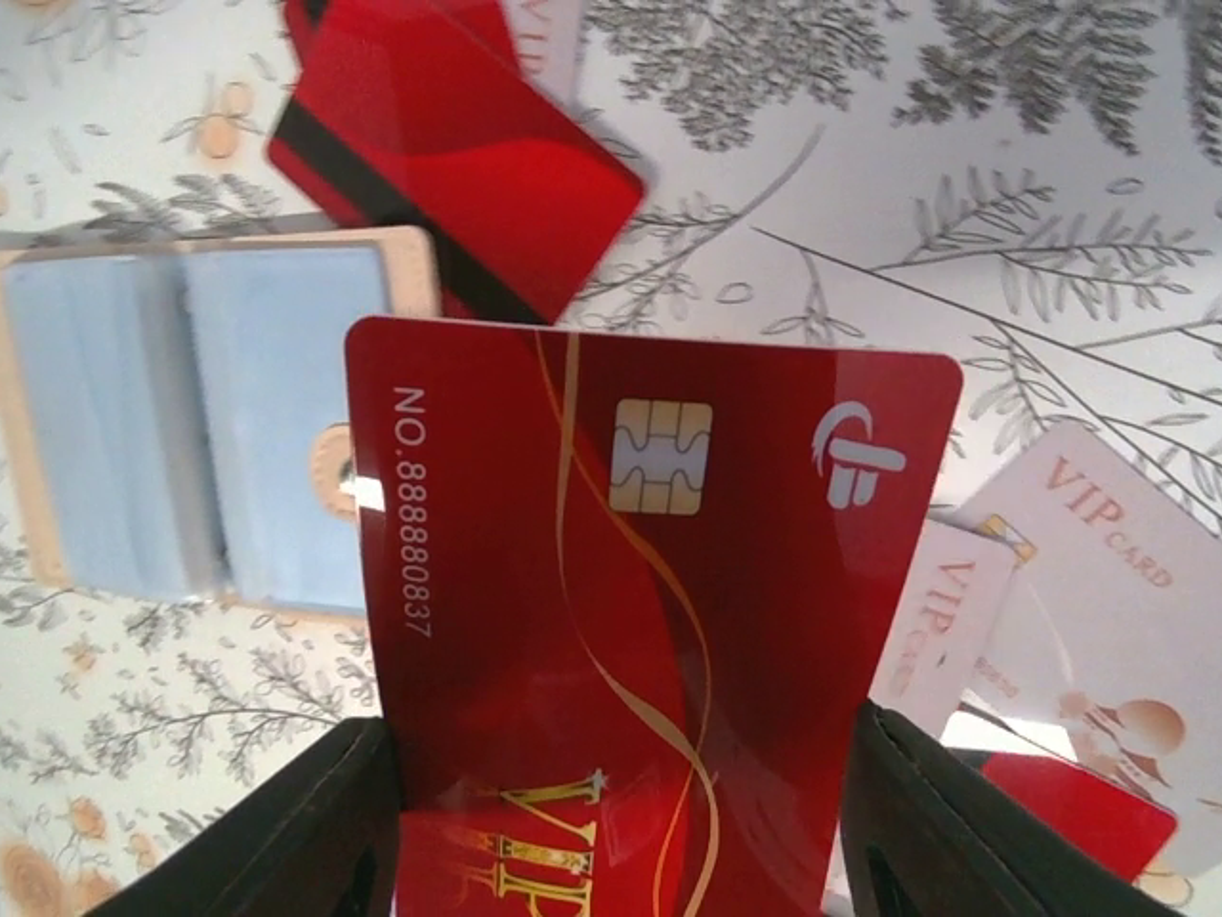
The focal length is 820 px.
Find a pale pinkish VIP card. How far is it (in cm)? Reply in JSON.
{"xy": [1213, 702], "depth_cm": 15.6}
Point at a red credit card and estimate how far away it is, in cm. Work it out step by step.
Position in the image: (646, 516)
Endpoints: (369, 618), (890, 618)
Size in pixels = 890 - 369 = 521 px
Actual size ~ 5.5 cm
Depth = focal length * actual size / size in pixels = 820 * 5.5 / 521 = 8.7 cm
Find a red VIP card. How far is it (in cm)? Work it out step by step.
Position in the image: (421, 142)
Endpoints: (392, 223), (519, 72)
Size in pixels = sqrt((519 - 392)**2 + (223 - 72)**2) = 197 px
Actual size ~ 4.4 cm
Depth = focal length * actual size / size in pixels = 820 * 4.4 / 197 = 18.3 cm
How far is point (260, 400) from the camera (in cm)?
21.1
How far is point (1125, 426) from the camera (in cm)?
15.0
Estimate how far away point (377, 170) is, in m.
0.188
